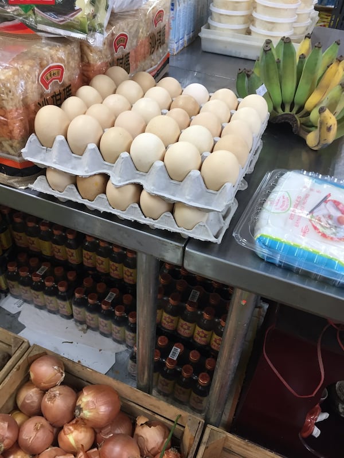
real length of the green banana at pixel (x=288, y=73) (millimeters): 129
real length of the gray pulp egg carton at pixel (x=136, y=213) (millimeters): 274
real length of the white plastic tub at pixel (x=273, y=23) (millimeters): 92
